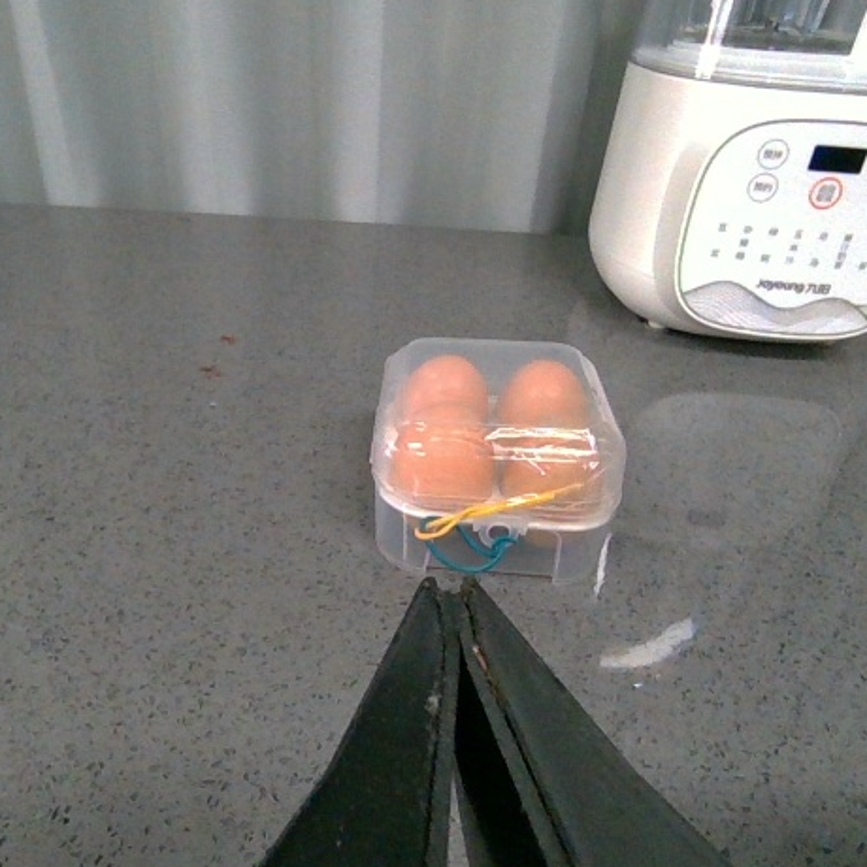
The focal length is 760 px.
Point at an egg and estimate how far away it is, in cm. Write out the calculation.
Location: (443, 379)
Opposite edges: (404, 387), (487, 387)
Apparent size = 487 - 404 = 83 px
Actual size: about 3.6 cm
Distance from the camera = focal length * actual size / apparent size = 760 * 3.6 / 83 = 33.0 cm
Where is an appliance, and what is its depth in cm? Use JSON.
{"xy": [796, 119], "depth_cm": 42.0}
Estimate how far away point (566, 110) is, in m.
0.68
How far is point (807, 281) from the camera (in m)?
0.46
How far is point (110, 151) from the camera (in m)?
0.71
